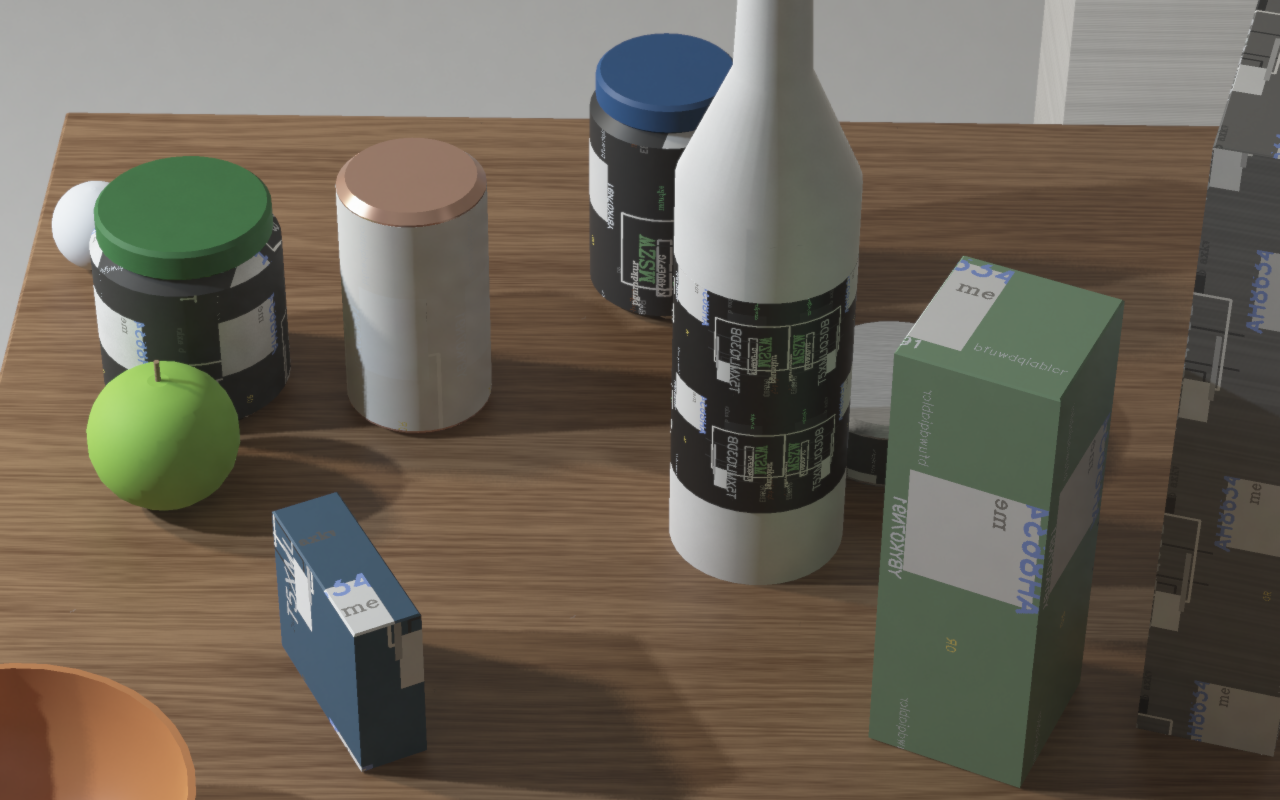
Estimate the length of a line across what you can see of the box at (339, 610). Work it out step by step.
Real size ~ 11.4 cm
Edges: (276, 510), (426, 749)
Apparent size = sqrt((426 - 276)**2 + (749 - 510)**2) = 282 px
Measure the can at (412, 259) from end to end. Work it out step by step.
Real size ~ 13.3 cm
Edges: (410, 138), (417, 433)
Apparent size = sqrt((417 - 410)**2 + (433 - 138)**2) = 295 px
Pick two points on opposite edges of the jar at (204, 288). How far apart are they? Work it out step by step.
Real size ~ 8.4 cm
Edges: (95, 296), (284, 283)
Apparent size = sqrt((284 - 95)**2 + (296 - 283)**2) = 189 px
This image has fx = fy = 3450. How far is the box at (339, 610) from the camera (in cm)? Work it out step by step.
Depth = focal length * real size / apparent size = 3450 * 11.4 / 282 = 139.5 cm
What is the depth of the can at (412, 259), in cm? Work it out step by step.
Depth = focal length * real size / apparent size = 3450 * 13.3 / 295 = 155.5 cm
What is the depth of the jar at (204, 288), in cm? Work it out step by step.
Depth = focal length * real size / apparent size = 3450 * 8.4 / 189 = 153.3 cm
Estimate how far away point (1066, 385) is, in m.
1.270
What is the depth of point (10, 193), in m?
3.086
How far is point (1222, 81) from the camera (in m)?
2.813
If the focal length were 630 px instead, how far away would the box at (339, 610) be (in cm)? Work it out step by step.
Depth = focal length * real size / apparent size = 630 * 11.4 / 282 = 25.5 cm
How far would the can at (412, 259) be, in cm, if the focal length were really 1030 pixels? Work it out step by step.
Depth = focal length * real size / apparent size = 1030 * 13.3 / 295 = 46.4 cm
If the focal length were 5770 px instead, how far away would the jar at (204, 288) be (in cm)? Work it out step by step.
Depth = focal length * real size / apparent size = 5770 * 8.4 / 189 = 256.4 cm
